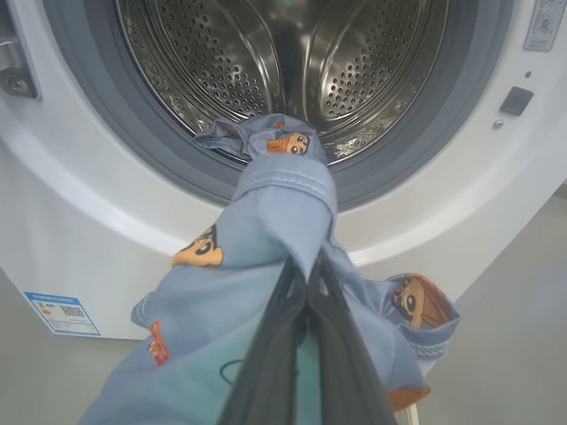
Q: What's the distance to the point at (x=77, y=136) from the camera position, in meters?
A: 0.259 meters
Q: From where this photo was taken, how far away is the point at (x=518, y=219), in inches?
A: 10.7 inches
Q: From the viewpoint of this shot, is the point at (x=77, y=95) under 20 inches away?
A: Yes
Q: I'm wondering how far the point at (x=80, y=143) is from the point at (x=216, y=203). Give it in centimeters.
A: 12.6 centimeters
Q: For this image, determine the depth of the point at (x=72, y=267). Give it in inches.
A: 13.2 inches
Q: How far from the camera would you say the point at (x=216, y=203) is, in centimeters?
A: 31.2 centimeters
